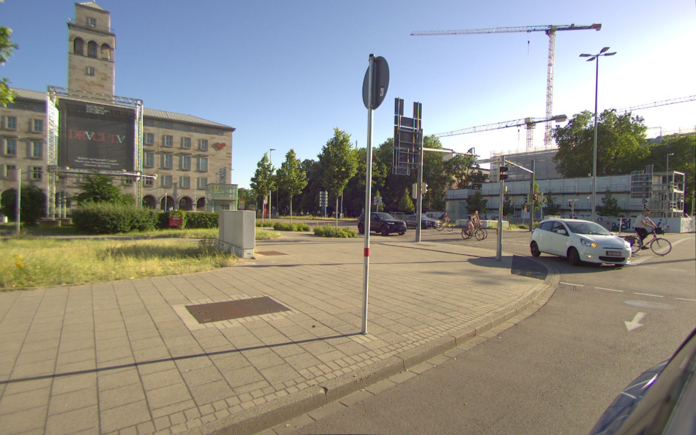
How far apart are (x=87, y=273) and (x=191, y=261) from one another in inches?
89.1

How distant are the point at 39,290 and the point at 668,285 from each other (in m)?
12.4

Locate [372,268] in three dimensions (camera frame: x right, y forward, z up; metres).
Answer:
(0.73, 8.99, -1.33)

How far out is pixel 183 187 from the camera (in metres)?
78.0

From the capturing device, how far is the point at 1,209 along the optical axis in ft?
75.4

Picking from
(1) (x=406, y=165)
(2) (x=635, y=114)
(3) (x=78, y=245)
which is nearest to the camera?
(3) (x=78, y=245)

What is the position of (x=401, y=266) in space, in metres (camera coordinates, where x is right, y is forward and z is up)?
(1.56, 9.71, -1.37)

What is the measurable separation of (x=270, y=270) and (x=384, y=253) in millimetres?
5530

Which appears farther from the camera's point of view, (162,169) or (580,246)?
(162,169)

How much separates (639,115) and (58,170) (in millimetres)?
89326

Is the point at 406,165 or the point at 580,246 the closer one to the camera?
the point at 580,246

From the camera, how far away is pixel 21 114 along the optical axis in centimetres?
6388

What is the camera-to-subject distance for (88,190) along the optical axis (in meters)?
24.3

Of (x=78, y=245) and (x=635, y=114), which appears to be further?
(x=635, y=114)

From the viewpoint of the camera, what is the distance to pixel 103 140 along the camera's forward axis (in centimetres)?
2423

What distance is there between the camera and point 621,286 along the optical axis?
805 cm

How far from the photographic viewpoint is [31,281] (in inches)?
240

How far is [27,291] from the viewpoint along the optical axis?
18.2 ft

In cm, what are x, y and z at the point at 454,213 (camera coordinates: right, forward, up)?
(2245, 7309, 4)

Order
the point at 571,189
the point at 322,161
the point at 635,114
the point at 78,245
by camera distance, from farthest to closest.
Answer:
the point at 635,114
the point at 571,189
the point at 322,161
the point at 78,245

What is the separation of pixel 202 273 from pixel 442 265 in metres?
6.45

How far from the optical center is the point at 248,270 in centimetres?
789

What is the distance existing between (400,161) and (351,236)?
5.03 metres
